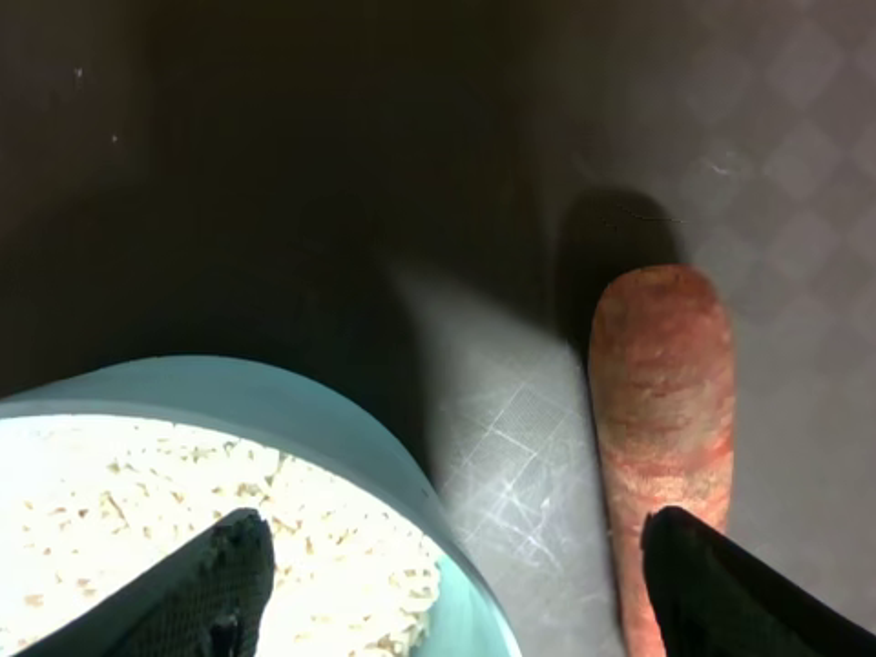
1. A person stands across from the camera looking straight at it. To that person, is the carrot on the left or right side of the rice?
left
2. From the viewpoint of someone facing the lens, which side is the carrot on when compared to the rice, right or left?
left
